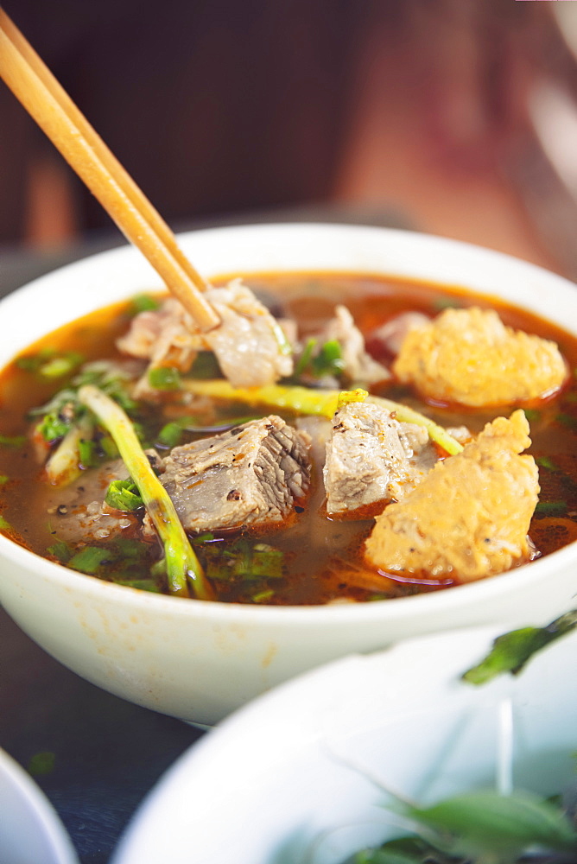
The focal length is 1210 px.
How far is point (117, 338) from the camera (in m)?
0.452
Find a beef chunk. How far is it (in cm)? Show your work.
Pixel: (238, 475)
Opposite edges: (171, 496), (307, 456)
Apparent size = √((307 − 171)² + (496 − 456)²) = 142 px
True size ≈ 4.3 cm
Depth = focal length × true size / apparent size = 1210 × 4.3 / 142 = 36.6 cm
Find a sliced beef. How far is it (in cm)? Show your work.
Pixel: (228, 341)
Opposite edges: (123, 336), (288, 345)
Apparent size = √((288 − 123)² + (345 − 336)²) = 165 px
True size ≈ 5.8 cm
Depth = focal length × true size / apparent size = 1210 × 5.8 / 165 = 42.5 cm
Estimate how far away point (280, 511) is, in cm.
35.6
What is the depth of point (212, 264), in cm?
48.7
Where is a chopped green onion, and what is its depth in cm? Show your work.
Pixel: (151, 497)
Opposite edges: (89, 384), (203, 599)
Apparent size = √((203 − 89)² + (599 − 384)²) = 243 px
True size ≈ 7.1 cm
Depth = focal length × true size / apparent size = 1210 × 7.1 / 243 = 35.4 cm
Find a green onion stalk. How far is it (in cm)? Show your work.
Pixel: (320, 404)
Opposite edges: (185, 381), (457, 441)
Apparent size = √((457 − 185)² + (441 − 381)²) = 279 px
True size ≈ 9.3 cm
Depth = focal length × true size / apparent size = 1210 × 9.3 / 279 = 40.3 cm
